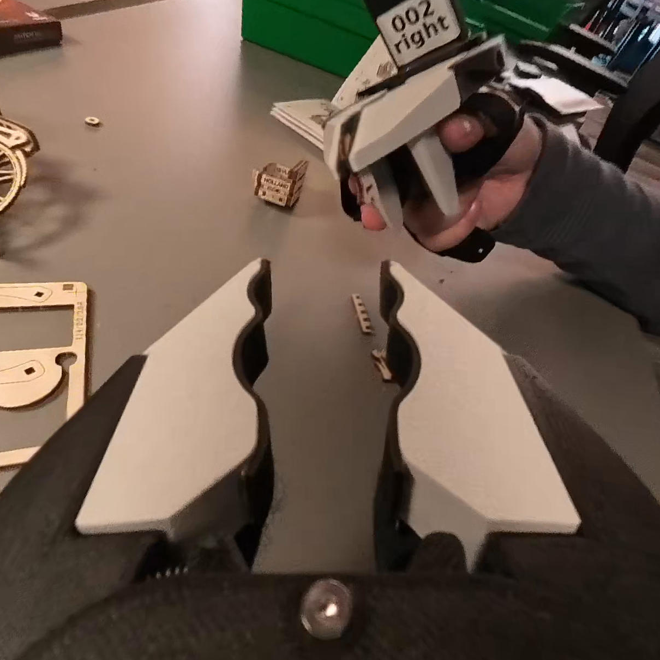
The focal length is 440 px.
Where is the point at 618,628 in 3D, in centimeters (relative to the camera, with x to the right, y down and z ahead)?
(3.4, 3.5, 5.4)

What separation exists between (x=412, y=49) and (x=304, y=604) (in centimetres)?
28.4

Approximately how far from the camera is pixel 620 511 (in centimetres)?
6.6

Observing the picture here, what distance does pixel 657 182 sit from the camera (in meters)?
2.821

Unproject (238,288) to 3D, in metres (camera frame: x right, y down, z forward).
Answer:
(-0.024, -0.011, 0.117)

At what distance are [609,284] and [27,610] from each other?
379mm

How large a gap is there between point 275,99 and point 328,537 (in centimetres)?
40.7

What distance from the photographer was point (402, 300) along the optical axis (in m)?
0.113

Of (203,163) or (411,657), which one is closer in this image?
(411,657)

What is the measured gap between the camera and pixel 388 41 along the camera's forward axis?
0.249m

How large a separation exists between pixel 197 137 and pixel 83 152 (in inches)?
3.43

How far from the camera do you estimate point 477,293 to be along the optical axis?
0.307 metres

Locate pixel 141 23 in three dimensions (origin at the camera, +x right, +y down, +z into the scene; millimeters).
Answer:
(-206, -337, 466)

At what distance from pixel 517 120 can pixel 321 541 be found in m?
0.196

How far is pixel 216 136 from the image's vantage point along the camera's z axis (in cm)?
35.3

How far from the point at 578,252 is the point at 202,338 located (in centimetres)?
30.1

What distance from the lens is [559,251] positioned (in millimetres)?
312

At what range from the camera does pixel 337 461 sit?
196mm

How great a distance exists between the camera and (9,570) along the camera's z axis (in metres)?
0.059
